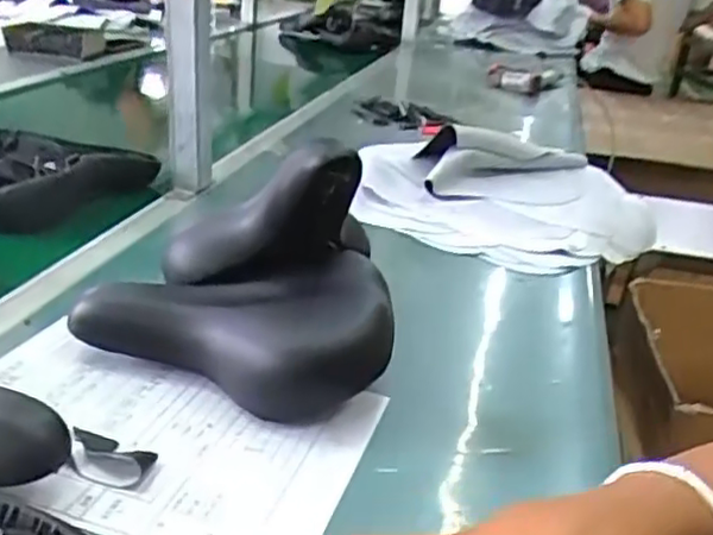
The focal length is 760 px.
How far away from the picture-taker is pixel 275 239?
630mm

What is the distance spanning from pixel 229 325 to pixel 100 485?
0.155 metres

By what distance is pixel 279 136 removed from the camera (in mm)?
1383

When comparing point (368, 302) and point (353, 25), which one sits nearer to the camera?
point (368, 302)

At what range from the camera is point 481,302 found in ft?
2.967

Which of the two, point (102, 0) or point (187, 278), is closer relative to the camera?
point (187, 278)

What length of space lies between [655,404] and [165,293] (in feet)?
2.740

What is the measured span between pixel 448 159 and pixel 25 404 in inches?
27.82

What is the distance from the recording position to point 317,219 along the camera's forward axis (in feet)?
2.015

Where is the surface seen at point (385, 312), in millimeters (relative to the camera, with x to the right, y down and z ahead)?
(23, 35, 590)

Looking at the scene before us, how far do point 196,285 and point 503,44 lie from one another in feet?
7.918

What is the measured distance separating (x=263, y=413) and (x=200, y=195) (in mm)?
500

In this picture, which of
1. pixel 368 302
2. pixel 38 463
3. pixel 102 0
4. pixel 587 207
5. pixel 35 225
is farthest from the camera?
pixel 102 0

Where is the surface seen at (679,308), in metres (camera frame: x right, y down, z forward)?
(0.619, 0.079, 1.458)

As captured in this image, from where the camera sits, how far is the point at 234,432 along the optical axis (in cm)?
54.4

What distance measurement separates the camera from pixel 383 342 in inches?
22.73

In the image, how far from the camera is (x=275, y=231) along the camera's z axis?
622 mm

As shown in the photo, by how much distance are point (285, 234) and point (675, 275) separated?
3.483 ft

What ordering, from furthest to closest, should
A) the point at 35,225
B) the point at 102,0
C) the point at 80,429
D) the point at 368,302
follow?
the point at 102,0 > the point at 35,225 > the point at 368,302 > the point at 80,429

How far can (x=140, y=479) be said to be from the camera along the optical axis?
0.480 m

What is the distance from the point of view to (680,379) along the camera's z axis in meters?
1.598

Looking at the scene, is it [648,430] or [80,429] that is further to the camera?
[648,430]

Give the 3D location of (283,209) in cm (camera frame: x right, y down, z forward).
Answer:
(-5.7, -4.5, 59.6)
